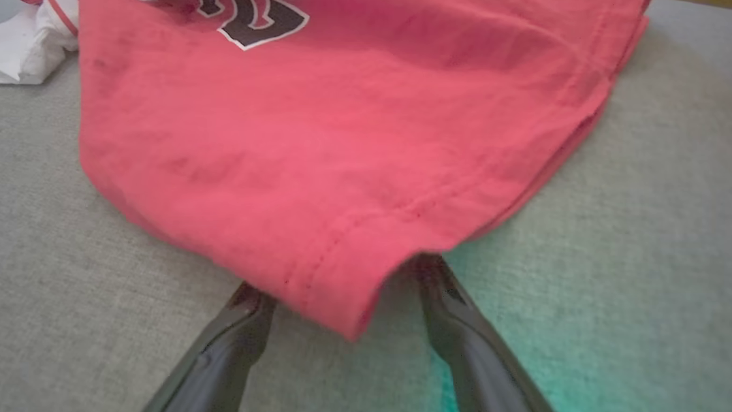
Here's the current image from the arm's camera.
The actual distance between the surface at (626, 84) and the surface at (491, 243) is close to 11.6 cm.
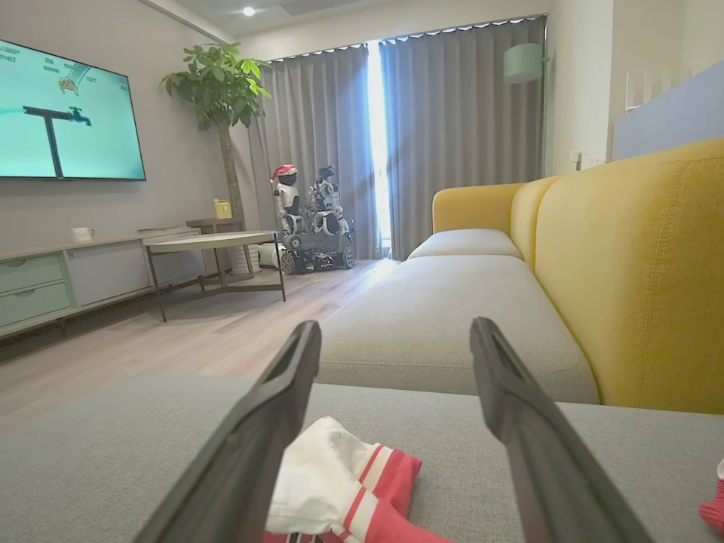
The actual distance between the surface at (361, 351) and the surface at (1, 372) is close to 192.4 cm.
